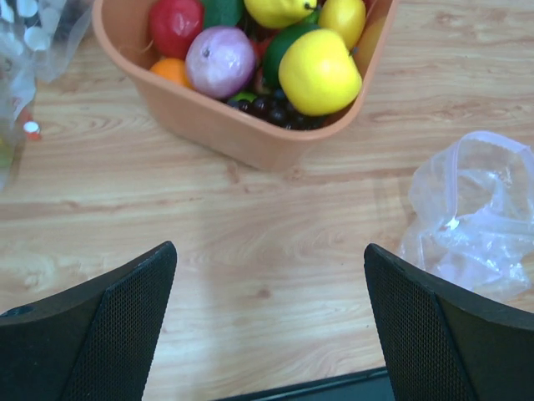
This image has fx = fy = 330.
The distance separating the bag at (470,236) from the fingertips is 0.34 meters.
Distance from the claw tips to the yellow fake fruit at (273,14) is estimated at 0.29 meters.
